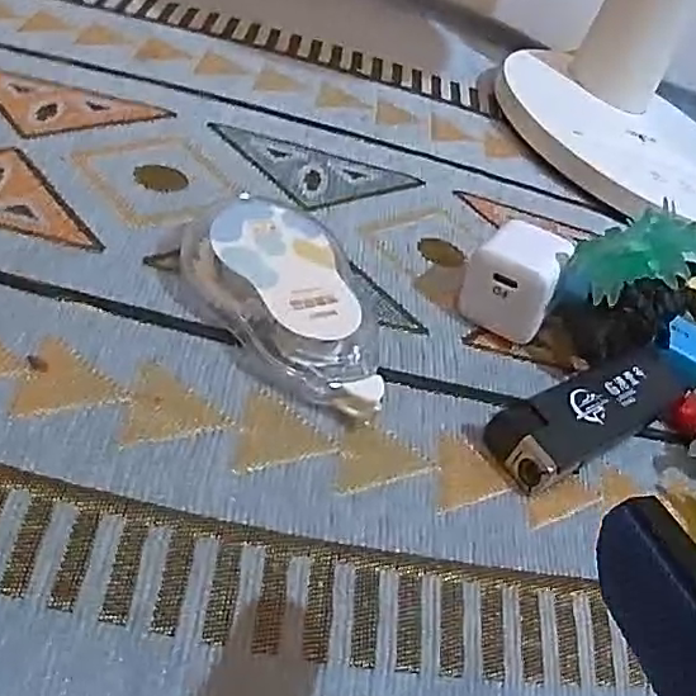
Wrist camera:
Q: If this photo were placed immediately to the right of another photo, would the white charger cube near (514,280) be closer to the join than to this photo's outer edge?
A: no
Q: If this photo were mirrored horizontally, would the correction-tape dispenser appear to the left or right of the white charger cube near (514,280)?
A: right
